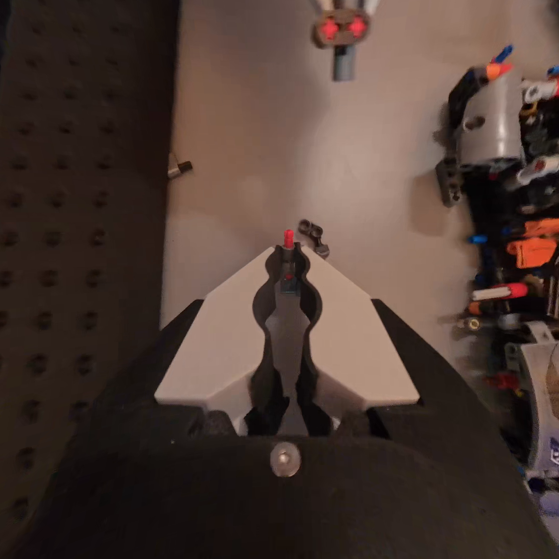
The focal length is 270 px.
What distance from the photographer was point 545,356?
0.11 meters

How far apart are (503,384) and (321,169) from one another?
158mm

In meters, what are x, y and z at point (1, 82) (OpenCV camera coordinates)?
(-0.159, -0.114, 0.157)

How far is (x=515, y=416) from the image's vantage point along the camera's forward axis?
151 millimetres

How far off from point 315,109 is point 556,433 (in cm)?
21.1

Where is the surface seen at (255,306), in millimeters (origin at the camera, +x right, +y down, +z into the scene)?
(-8, 9, 92)

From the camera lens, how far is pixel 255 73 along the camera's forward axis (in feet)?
0.59

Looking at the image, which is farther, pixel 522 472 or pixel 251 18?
pixel 251 18

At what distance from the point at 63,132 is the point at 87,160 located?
0.02 metres

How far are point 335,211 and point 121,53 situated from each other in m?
0.16

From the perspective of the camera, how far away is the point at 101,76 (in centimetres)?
15.6

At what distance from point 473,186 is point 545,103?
0.05 m

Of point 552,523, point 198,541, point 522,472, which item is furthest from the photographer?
point 552,523

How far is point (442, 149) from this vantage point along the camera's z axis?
171 millimetres

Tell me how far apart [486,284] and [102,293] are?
212 mm

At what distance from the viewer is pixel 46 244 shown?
0.479ft

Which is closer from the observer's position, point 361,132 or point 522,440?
point 522,440

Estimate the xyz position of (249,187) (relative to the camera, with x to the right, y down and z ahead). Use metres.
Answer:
(-0.019, -0.060, 0.170)

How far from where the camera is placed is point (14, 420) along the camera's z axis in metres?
0.14

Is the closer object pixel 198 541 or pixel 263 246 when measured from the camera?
pixel 198 541

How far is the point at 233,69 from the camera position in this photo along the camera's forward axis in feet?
0.59

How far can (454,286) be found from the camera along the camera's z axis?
161 millimetres

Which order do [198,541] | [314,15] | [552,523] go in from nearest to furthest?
[198,541] → [552,523] → [314,15]
